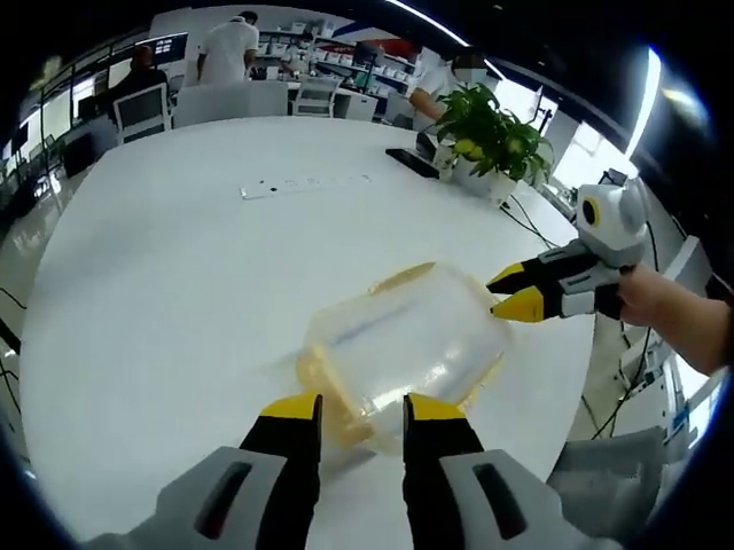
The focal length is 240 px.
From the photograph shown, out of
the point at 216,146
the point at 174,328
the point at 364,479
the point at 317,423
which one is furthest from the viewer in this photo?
the point at 216,146

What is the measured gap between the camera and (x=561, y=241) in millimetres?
738

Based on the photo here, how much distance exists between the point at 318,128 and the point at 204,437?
0.84 meters

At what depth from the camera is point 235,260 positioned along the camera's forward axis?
24.9 cm

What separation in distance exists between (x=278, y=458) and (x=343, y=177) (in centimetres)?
48.0

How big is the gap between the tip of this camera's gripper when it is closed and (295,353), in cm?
9.8

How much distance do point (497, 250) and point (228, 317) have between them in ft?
1.59

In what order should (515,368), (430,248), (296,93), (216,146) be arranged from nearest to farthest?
1. (515,368)
2. (430,248)
3. (216,146)
4. (296,93)

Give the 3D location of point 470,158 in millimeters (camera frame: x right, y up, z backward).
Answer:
(288, 334, -542)

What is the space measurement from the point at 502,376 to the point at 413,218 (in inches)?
11.74

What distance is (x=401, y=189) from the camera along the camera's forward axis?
19.27 inches

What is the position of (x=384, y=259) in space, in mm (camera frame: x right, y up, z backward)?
(28, 31, -319)

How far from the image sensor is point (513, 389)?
0.773 feet

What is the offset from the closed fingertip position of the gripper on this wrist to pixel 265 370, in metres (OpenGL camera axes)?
(-0.080, -0.023, -0.060)

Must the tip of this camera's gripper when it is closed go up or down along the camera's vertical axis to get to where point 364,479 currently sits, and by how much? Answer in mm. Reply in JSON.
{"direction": "down", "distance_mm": 104}

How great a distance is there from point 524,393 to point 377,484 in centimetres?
21.4

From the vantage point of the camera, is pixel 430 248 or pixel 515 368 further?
pixel 430 248

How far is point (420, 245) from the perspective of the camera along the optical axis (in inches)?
14.38

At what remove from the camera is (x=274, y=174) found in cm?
39.8

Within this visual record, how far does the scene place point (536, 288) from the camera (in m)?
0.17

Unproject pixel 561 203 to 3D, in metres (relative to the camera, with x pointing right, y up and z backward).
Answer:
(2.645, 1.068, -2.297)

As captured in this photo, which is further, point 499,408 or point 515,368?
point 515,368

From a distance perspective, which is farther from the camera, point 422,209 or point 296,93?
point 296,93

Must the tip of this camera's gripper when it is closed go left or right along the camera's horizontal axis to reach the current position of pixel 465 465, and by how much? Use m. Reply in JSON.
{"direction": "right", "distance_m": 0.031}

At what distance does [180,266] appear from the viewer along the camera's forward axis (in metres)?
0.22

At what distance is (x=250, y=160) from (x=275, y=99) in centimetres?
61.7

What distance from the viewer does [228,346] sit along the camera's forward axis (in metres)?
0.19
